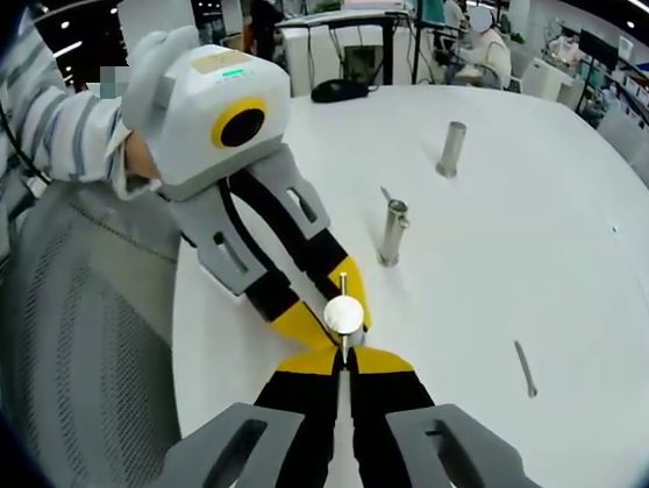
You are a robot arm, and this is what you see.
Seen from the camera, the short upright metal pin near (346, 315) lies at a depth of 114 mm.
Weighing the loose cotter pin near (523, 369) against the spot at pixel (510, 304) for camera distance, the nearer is the loose cotter pin near (523, 369).
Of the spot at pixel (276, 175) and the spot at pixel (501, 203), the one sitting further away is the spot at pixel (501, 203).
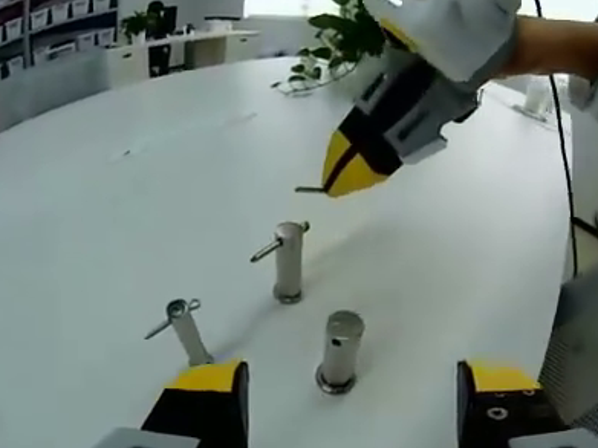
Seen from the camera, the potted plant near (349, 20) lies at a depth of 705 mm.
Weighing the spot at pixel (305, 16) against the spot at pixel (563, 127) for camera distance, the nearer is the spot at pixel (563, 127).
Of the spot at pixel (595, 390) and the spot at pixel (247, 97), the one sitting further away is the spot at pixel (247, 97).
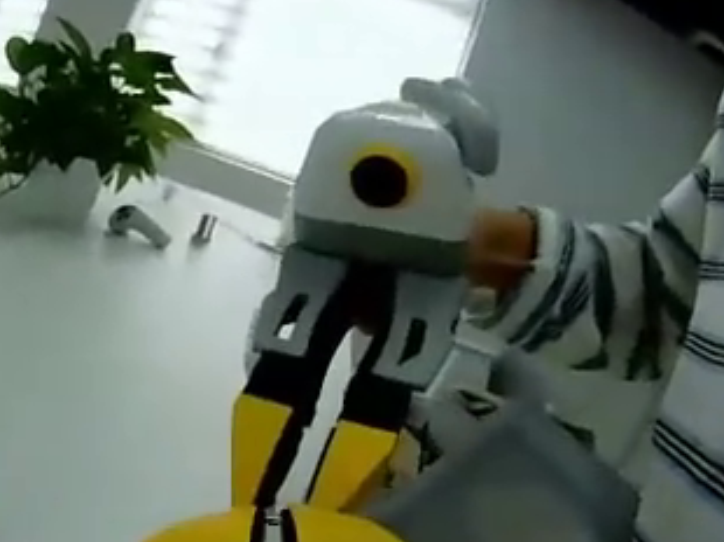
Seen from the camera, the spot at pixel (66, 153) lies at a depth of 653 mm.
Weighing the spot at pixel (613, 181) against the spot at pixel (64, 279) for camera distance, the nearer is the spot at pixel (64, 279).
